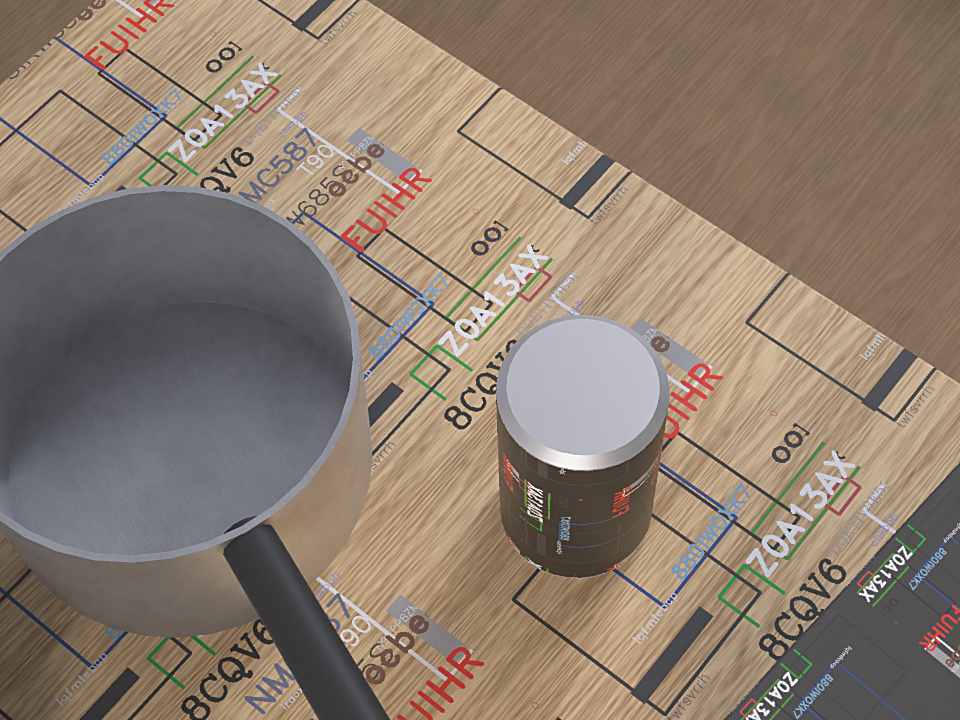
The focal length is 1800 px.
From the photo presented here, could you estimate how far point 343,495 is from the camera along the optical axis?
0.75m

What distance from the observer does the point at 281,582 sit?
67.1 centimetres

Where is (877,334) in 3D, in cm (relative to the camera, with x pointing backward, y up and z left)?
(-82.6, 1.2, -18.3)

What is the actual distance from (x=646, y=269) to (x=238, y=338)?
193 millimetres

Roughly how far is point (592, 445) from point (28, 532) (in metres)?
0.22

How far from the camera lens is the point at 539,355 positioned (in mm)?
687

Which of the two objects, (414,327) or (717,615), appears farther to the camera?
(414,327)

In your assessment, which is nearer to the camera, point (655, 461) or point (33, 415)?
point (655, 461)

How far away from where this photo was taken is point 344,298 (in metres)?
0.73

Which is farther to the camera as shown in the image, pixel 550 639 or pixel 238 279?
pixel 238 279

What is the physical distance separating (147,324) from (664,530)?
0.26m

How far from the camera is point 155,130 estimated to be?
888mm

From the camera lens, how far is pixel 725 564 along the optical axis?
0.78m

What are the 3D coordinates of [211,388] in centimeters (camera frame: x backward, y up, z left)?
(-81.7, -1.3, 12.2)

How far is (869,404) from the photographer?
80.9 centimetres

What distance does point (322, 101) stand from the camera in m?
0.89

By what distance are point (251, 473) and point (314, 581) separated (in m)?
0.06
